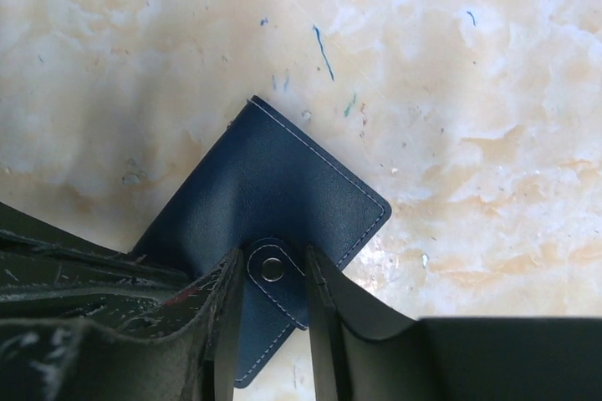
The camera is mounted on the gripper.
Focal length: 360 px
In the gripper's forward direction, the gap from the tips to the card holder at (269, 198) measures 0.02 metres.
